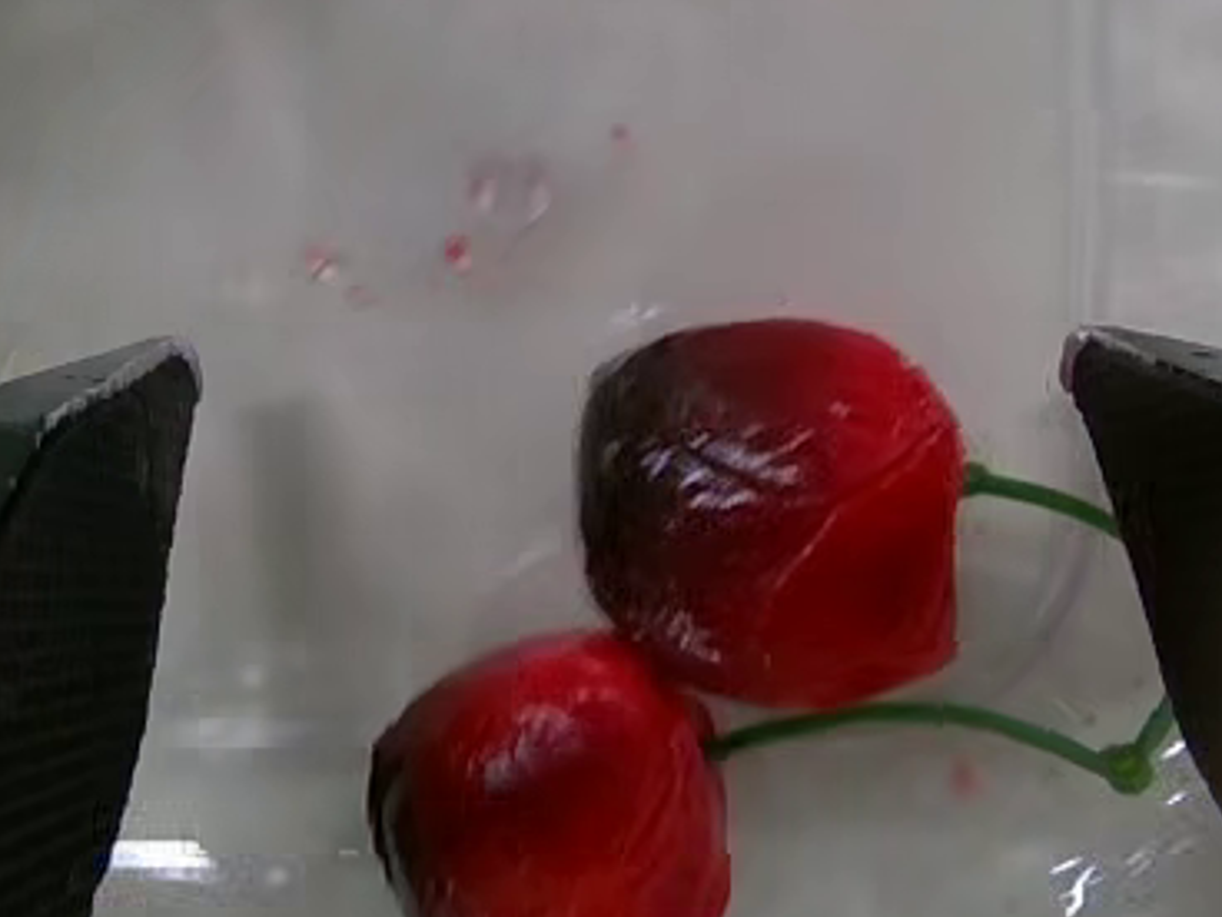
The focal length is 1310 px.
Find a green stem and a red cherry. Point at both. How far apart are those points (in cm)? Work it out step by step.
Green stem: pixel (1044, 493), depth ≈ 10.8 cm
Red cherry: pixel (542, 785), depth ≈ 9.3 cm
Gap across the image ≈ 4.6 cm
Depth gap = 10.8 - 9.3 = 1.5 cm
Total distance = √(gap across the image² + depth gap²) = √(4.6² + 1.5²) = 4.8 cm
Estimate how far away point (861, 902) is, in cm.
11.3
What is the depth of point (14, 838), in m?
0.067
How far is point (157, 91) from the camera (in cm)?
11.4
